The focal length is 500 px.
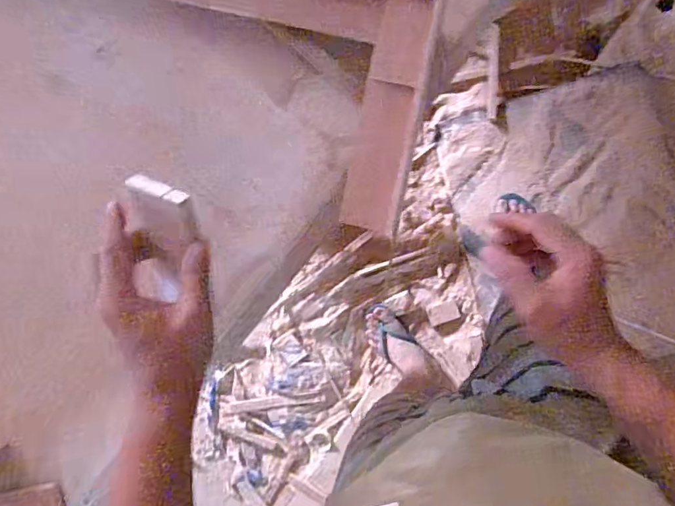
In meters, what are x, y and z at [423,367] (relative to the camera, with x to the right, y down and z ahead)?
(0.215, 0.281, 1.218)

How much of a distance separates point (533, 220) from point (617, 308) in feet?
3.241

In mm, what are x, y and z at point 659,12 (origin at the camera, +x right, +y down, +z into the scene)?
(861, -645, 1219)

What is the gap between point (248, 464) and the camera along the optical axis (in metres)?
1.425

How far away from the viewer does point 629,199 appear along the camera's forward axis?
1152 millimetres

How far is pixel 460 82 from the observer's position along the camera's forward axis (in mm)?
1273

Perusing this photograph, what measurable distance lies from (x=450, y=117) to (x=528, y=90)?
221 mm

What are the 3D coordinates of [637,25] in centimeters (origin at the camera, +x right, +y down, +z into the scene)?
(79.0, -60.2, 121.1)

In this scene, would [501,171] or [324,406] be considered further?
[324,406]

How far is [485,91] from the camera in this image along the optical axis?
1270 mm

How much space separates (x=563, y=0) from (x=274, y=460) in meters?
1.456

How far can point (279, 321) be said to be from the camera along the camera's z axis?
4.538 feet

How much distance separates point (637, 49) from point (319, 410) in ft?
4.254

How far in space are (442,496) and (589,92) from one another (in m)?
1.232

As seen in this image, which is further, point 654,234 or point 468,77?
point 468,77

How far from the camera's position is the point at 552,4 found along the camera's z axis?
4.016ft

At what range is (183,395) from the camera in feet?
1.357

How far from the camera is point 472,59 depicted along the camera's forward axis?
130.4 centimetres

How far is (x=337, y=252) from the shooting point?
130.0 cm

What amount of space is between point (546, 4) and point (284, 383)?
1.232m

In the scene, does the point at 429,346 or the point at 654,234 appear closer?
the point at 654,234
